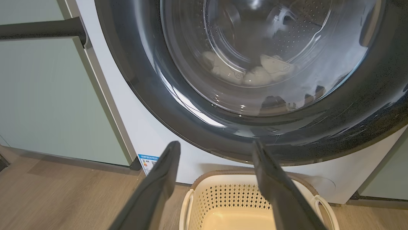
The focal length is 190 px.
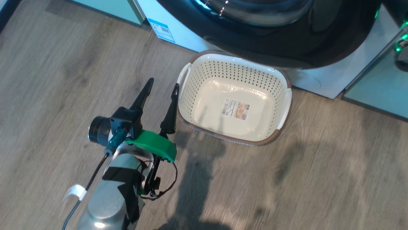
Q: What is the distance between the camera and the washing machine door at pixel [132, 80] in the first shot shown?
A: 0.348 m from the camera.
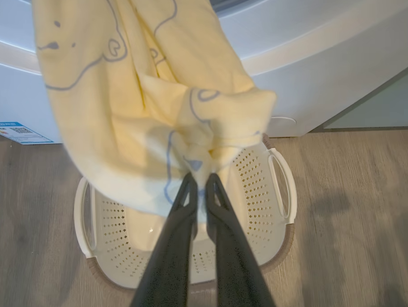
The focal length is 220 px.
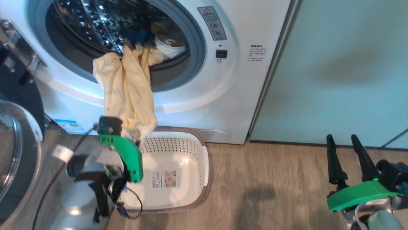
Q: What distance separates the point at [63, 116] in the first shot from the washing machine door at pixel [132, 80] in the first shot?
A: Straight line: 0.305 m.
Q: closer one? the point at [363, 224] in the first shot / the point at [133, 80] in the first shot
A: The point at [133, 80] in the first shot.
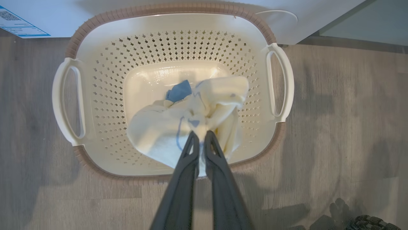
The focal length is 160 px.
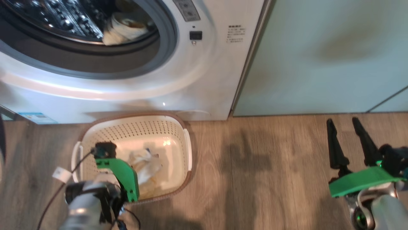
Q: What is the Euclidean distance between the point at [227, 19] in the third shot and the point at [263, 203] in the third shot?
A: Close to 0.287 m.
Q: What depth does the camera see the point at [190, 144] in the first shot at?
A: 0.463 m from the camera.
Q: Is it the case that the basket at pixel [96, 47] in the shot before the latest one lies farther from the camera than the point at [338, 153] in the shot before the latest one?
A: nope
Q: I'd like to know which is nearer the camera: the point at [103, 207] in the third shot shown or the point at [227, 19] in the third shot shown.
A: It looks like the point at [227, 19] in the third shot shown is nearer.
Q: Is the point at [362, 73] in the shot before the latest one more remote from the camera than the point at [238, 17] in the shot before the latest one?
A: yep
